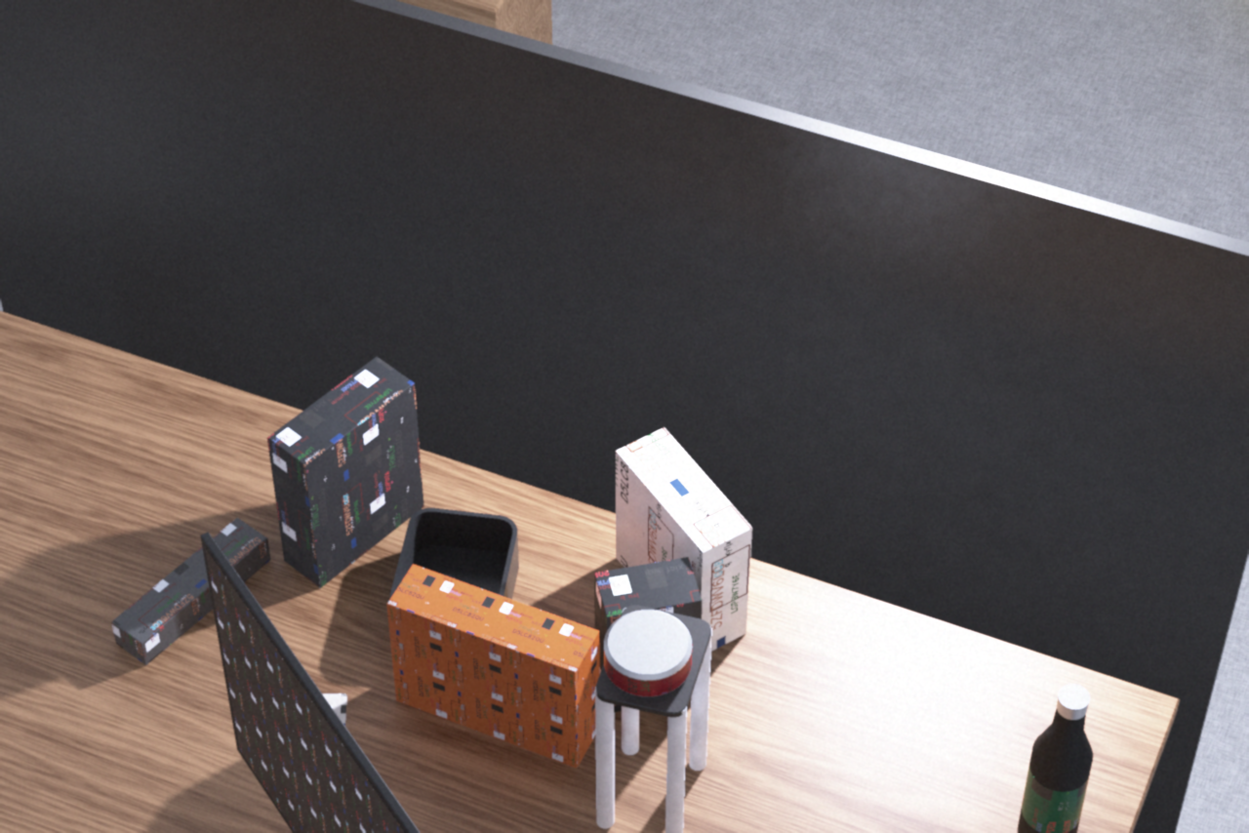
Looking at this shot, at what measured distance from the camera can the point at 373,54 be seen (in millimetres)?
3221

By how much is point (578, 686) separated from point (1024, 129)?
2.08 m

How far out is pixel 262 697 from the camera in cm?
259.9

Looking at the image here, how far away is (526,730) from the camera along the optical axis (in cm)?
290.3

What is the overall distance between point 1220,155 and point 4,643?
2366mm

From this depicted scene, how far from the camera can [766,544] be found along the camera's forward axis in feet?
11.68

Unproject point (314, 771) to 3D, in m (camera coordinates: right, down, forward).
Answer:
(-0.280, 0.321, 2.539)

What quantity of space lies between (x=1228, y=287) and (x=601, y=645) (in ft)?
2.48

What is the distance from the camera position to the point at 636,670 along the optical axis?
2.67 metres

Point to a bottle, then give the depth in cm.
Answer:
(1059,769), 273.6 cm

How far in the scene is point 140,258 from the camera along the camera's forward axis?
12.048ft

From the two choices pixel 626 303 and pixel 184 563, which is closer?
pixel 184 563

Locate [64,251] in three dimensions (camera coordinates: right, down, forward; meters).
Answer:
(-0.743, -0.220, 3.727)

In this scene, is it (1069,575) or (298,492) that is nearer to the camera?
(298,492)

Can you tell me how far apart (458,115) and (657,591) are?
0.68 m

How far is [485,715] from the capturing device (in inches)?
114.83

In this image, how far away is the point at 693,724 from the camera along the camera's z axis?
9.370 ft

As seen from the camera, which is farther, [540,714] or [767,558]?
[767,558]
